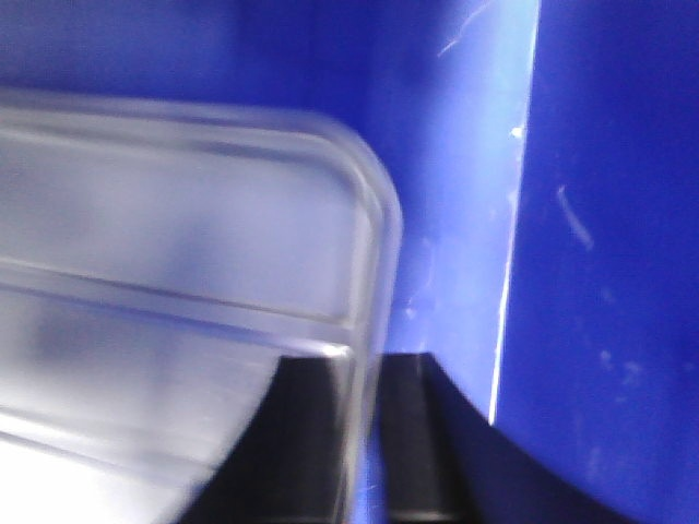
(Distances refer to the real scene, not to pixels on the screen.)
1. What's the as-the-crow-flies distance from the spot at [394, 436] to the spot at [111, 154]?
The straight-line distance between the spot at [394, 436] and the spot at [111, 154] is 0.104 meters.
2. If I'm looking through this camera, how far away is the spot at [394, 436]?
The depth of the spot at [394, 436] is 0.084 meters.
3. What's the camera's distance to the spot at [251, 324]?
The spot at [251, 324] appears at a camera distance of 0.137 meters.
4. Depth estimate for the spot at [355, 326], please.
Seen from the camera, the spot at [355, 326] lies at a depth of 0.131 meters.
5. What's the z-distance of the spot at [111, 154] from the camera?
The photo places the spot at [111, 154] at a depth of 0.141 meters.
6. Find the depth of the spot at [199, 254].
Seen from the camera, the spot at [199, 254] lies at a depth of 0.139 meters.
